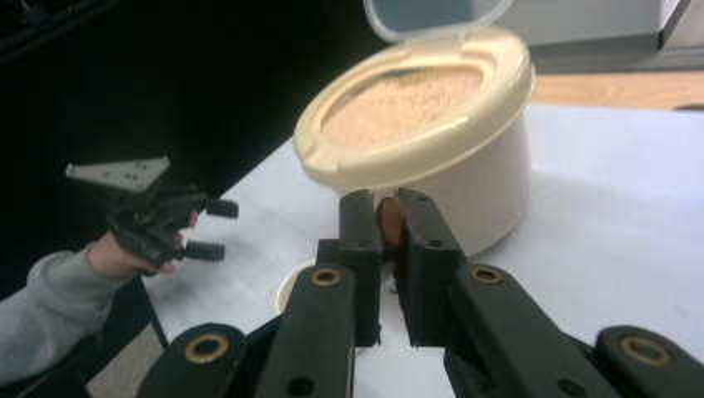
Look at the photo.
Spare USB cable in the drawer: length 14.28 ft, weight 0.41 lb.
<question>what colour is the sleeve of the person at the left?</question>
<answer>The sleeve is light grey.</answer>
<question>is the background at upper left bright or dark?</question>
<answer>It's very dark, almost black.</answer>
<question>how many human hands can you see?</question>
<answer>There is one human hand in view.</answer>
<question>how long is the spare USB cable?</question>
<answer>The spare USB cable is 14.28 ft long.</answer>
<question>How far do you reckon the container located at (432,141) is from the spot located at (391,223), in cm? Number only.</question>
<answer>14.4</answer>
